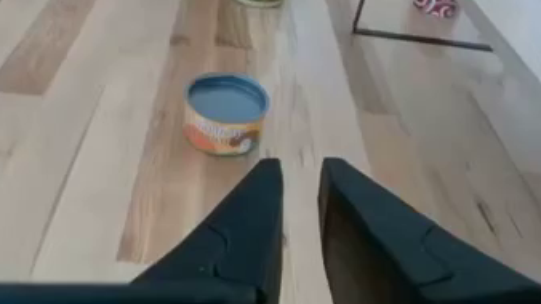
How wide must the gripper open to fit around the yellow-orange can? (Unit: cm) approximately 6.0 cm
